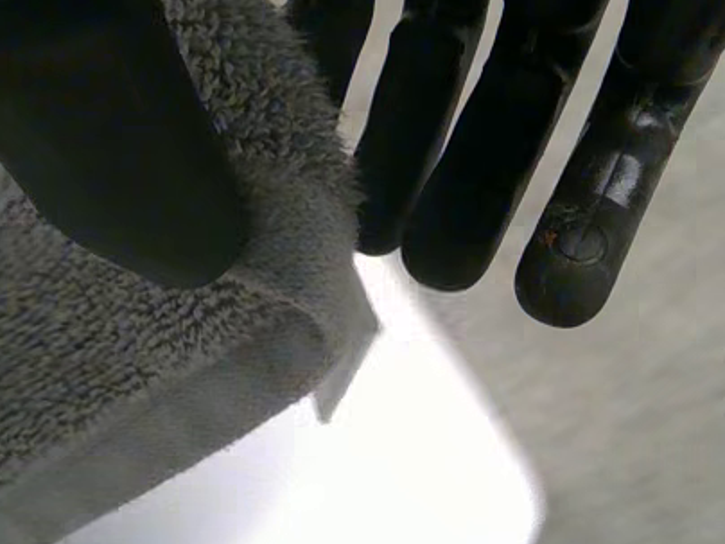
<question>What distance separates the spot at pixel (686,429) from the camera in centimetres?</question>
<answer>66.2</answer>
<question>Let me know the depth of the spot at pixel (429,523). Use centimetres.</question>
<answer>55.4</answer>
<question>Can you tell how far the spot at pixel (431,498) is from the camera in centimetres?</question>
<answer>57.4</answer>
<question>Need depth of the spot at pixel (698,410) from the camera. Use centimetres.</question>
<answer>65.3</answer>
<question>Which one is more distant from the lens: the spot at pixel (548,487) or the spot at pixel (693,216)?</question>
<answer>spot at pixel (548,487)</answer>
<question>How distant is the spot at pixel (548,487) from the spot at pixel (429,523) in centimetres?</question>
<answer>23.1</answer>
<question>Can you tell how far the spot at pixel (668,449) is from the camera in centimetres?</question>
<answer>67.3</answer>
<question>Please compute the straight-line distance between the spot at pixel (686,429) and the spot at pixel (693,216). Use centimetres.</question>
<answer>20.2</answer>
